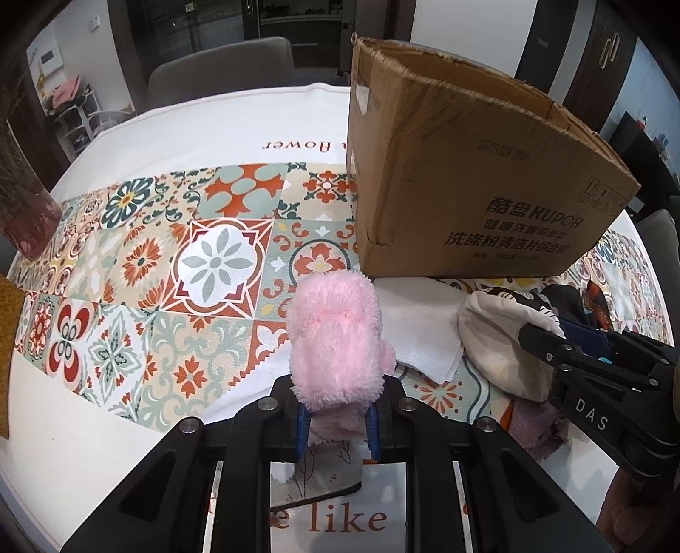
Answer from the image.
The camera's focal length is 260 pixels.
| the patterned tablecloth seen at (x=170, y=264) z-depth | 0.21m |
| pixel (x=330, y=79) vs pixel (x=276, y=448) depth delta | 2.04m |
